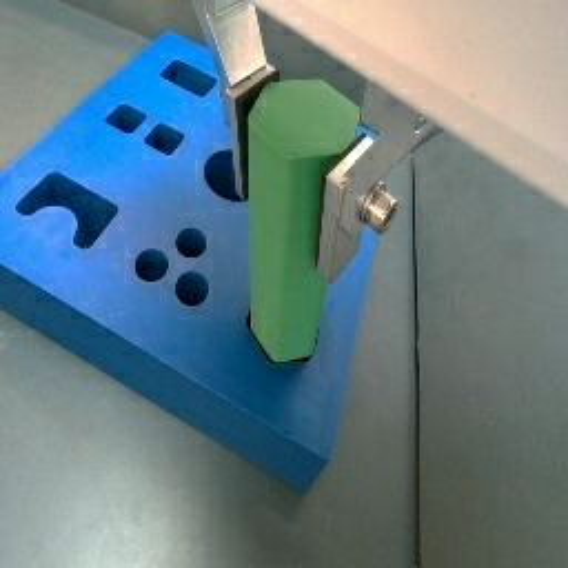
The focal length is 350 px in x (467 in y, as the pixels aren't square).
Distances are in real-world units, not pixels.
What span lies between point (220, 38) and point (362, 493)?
199 mm

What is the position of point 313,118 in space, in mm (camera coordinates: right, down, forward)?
(13, -43, 121)

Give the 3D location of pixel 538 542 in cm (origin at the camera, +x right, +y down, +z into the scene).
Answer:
(12.7, 9.4, 16.8)

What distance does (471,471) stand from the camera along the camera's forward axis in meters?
0.201

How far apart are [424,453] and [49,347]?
9.71 inches

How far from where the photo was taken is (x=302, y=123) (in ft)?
0.390

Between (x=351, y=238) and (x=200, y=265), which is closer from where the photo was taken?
(x=351, y=238)

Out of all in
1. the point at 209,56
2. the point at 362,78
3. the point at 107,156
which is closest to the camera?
the point at 107,156

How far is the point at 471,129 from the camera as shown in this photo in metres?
0.068

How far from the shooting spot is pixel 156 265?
211 millimetres

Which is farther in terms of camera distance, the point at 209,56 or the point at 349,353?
the point at 209,56

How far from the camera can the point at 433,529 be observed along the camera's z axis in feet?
0.656

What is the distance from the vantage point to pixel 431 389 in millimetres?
243

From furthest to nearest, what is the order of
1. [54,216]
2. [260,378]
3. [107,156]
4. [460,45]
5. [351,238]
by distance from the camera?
[107,156], [54,216], [260,378], [351,238], [460,45]

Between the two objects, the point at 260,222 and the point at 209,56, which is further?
the point at 209,56

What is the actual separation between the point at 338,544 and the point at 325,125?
173mm

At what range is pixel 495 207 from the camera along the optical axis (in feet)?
0.920

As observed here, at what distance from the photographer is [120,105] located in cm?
26.3

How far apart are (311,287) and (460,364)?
14.6 cm

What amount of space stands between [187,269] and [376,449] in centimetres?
14.9

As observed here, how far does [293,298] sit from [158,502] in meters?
0.118

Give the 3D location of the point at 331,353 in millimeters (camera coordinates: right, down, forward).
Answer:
(31, 30, 197)

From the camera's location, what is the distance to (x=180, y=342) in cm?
18.1
